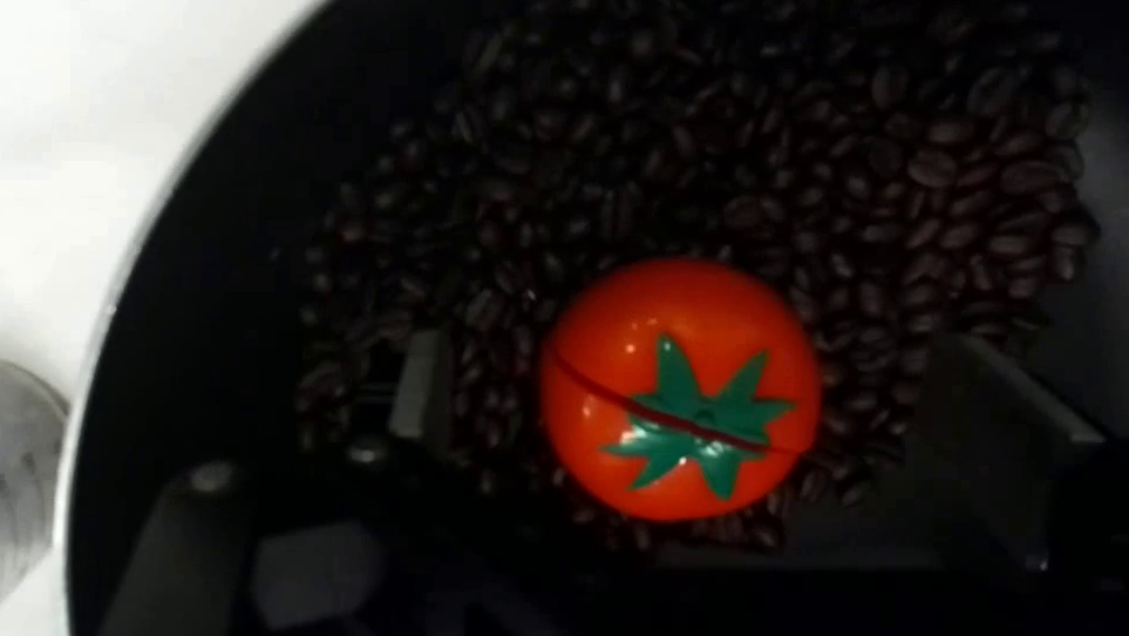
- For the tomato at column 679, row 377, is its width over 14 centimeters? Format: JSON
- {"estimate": false}
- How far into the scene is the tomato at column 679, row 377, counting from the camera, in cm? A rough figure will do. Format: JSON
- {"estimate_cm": 18}
